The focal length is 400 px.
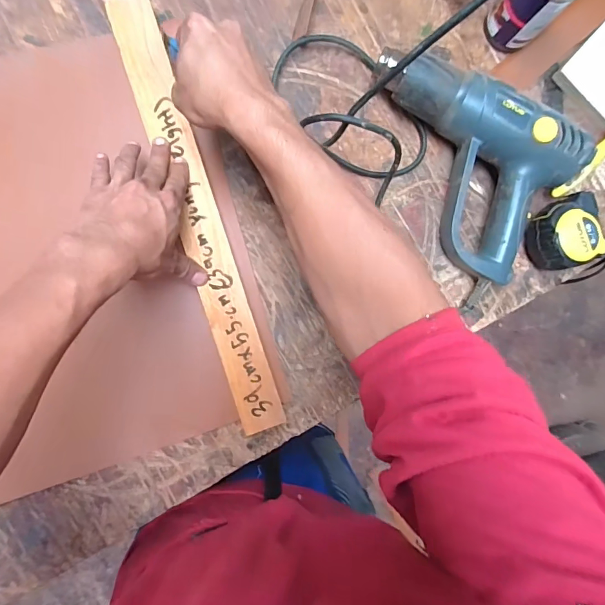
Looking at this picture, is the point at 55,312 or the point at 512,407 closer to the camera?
the point at 512,407

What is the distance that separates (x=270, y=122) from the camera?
29.6 centimetres

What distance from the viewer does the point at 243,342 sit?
439 millimetres

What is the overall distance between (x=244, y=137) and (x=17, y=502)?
0.458 meters

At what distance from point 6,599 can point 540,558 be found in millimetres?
545

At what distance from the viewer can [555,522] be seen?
0.610 feet

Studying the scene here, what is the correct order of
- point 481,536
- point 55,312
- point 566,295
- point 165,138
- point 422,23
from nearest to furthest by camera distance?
point 481,536 < point 55,312 < point 165,138 < point 422,23 < point 566,295

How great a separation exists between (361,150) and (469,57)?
7.64 inches

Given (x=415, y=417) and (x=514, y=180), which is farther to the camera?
(x=514, y=180)

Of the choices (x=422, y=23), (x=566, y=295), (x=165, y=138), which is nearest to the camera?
(x=165, y=138)

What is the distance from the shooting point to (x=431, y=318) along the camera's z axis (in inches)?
10.68

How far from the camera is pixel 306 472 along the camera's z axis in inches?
23.97

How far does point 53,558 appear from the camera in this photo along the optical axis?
1.463 feet

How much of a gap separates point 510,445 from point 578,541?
1.79 inches

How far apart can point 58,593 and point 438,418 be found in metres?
1.509

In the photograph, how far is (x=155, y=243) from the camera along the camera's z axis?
33.8 cm

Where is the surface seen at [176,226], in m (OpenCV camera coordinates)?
(-0.114, -0.069, 0.361)

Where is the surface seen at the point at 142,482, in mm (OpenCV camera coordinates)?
(-181, 204, 459)

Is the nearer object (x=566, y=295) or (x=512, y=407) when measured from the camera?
(x=512, y=407)

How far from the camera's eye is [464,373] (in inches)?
9.02

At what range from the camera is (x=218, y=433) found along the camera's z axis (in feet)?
1.538

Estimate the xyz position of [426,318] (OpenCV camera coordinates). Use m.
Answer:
(0.083, 0.011, 0.272)

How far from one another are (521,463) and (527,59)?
526mm
